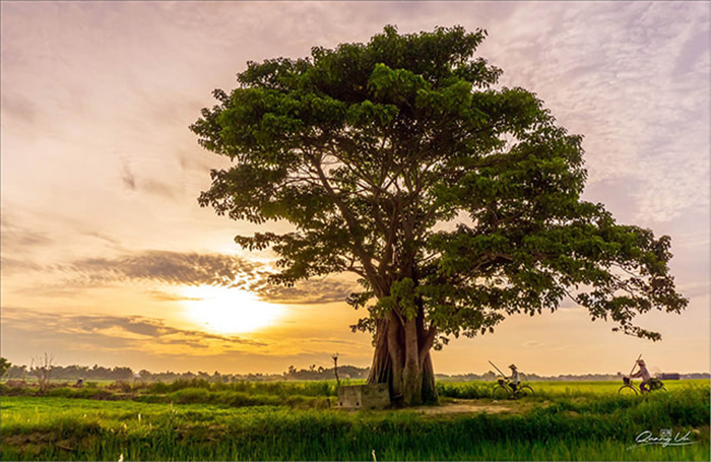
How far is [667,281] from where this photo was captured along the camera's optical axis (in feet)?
62.6

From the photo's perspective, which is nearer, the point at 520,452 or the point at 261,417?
the point at 520,452

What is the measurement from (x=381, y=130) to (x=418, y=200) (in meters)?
5.50

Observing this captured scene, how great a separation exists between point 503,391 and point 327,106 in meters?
16.6

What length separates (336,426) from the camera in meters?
12.8

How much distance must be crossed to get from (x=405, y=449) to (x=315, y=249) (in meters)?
12.4

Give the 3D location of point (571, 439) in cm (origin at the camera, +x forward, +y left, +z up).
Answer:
(1130, -464, -448)

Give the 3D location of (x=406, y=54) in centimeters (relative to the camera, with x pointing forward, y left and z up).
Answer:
(1847, -180, 621)

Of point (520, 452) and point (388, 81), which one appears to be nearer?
point (520, 452)

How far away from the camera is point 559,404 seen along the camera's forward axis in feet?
52.5

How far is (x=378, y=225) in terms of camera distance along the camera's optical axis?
77.6ft

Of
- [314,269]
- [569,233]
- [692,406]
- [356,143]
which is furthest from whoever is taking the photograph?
[314,269]

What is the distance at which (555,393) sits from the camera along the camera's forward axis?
2472cm

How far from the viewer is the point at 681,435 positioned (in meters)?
11.4

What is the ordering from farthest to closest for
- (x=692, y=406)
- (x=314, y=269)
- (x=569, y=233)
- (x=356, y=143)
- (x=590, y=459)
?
(x=314, y=269)
(x=356, y=143)
(x=569, y=233)
(x=692, y=406)
(x=590, y=459)

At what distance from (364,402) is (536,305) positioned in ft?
25.4

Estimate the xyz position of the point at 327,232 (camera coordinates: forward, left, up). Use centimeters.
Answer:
(2258, 120, -4)

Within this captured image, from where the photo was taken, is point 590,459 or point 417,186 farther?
point 417,186

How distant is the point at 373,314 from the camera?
19516 mm

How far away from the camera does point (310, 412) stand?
595 inches

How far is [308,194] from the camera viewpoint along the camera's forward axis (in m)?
21.8

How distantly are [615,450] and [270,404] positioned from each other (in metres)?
16.2

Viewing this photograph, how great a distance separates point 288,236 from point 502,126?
32.9 ft
